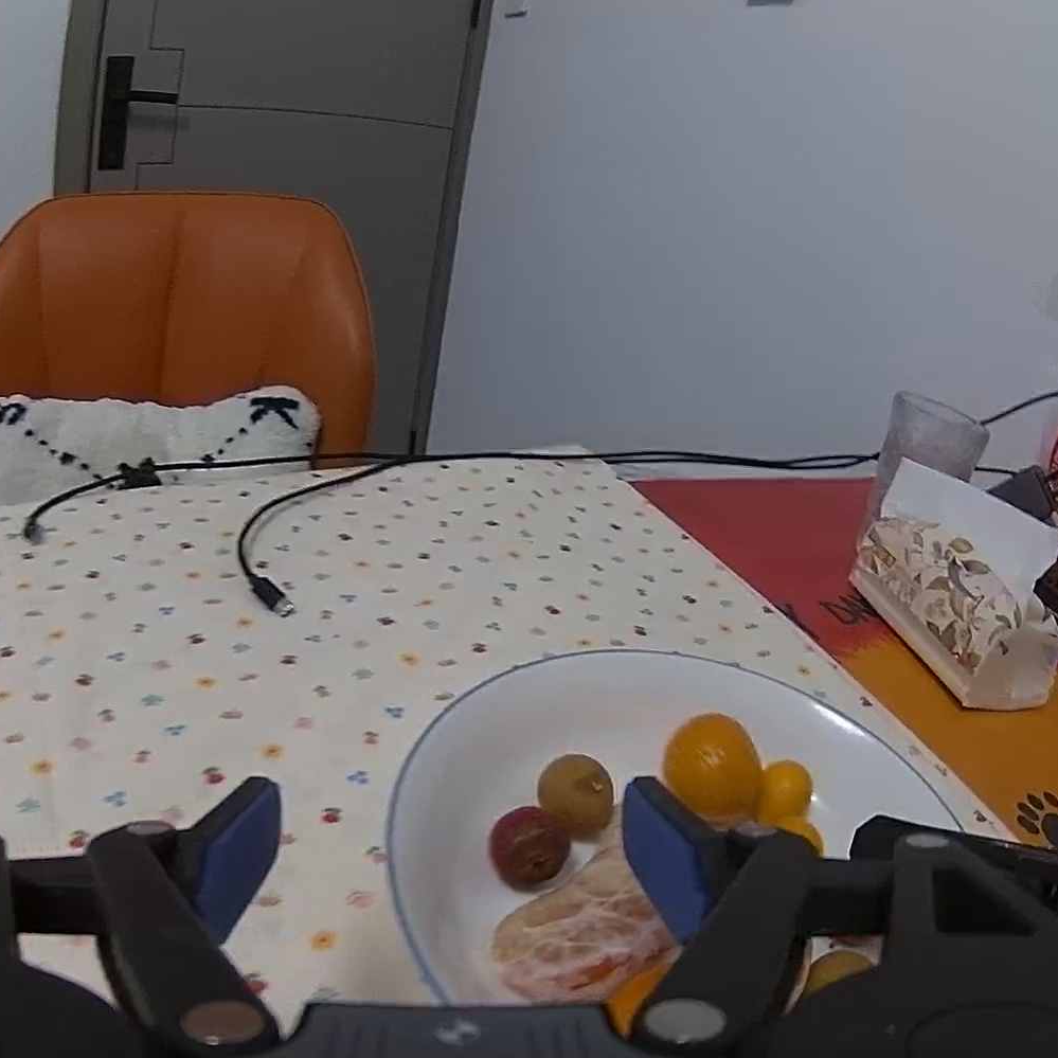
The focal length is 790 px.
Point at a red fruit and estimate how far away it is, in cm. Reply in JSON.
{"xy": [527, 845], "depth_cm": 23.2}
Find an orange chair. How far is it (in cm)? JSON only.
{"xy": [167, 321], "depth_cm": 76.6}
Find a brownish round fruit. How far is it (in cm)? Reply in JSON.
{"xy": [574, 792], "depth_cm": 25.1}
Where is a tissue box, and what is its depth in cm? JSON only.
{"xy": [951, 607], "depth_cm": 39.0}
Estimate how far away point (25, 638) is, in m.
0.318
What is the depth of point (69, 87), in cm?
111.8
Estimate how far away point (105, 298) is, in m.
0.730
